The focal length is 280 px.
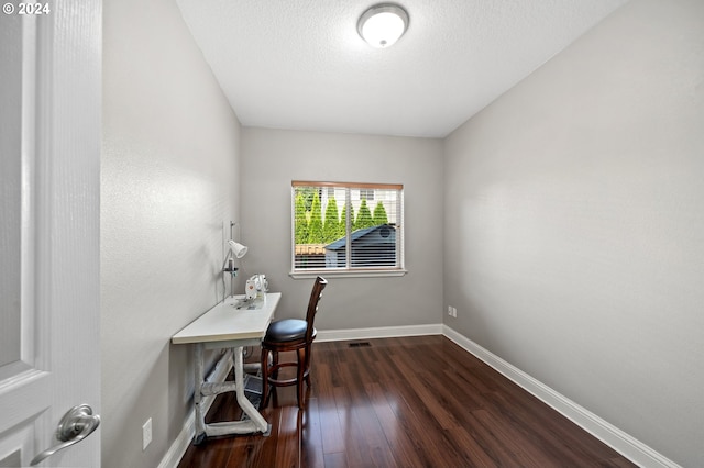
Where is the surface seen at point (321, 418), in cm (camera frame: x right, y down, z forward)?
(-22, 132, 197)

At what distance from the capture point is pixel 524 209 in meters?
2.39

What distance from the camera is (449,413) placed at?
201 cm

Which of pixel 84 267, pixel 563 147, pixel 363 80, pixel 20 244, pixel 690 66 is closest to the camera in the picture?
pixel 20 244

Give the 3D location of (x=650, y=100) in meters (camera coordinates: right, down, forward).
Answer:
(1.66, -0.74, 1.53)

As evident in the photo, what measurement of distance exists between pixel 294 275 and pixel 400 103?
227cm

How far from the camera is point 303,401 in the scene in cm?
211

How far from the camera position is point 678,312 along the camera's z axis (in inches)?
55.9

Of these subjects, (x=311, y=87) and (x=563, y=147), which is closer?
(x=563, y=147)

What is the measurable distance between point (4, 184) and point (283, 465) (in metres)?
1.78

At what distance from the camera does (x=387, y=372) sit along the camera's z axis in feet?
8.58

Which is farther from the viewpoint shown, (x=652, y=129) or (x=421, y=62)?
(x=421, y=62)

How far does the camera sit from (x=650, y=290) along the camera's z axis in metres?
1.53

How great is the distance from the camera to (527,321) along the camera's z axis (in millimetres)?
2344

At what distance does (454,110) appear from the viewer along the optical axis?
2965 millimetres

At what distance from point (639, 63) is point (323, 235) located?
9.77 feet

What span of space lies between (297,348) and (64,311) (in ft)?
5.53

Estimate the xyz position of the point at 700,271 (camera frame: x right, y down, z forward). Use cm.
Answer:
(170, 19, 134)

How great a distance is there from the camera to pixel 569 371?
78.0 inches

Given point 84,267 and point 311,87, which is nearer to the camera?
point 84,267

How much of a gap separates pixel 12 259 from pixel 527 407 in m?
2.82

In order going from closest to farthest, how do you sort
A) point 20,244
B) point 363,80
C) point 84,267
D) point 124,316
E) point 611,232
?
point 20,244 → point 84,267 → point 124,316 → point 611,232 → point 363,80

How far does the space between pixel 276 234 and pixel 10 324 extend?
2.90 m
